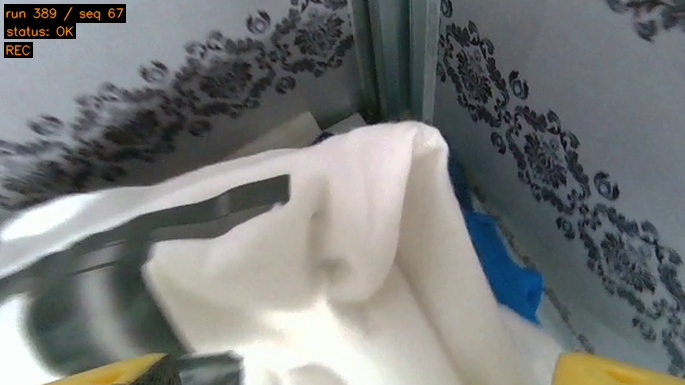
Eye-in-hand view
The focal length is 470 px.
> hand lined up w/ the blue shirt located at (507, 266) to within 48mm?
no
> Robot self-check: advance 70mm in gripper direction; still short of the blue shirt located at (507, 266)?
yes
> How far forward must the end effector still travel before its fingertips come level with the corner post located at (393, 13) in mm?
200
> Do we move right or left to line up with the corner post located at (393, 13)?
right
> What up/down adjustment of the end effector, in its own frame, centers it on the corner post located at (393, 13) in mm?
52 up
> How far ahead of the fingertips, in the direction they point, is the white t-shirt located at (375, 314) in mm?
25
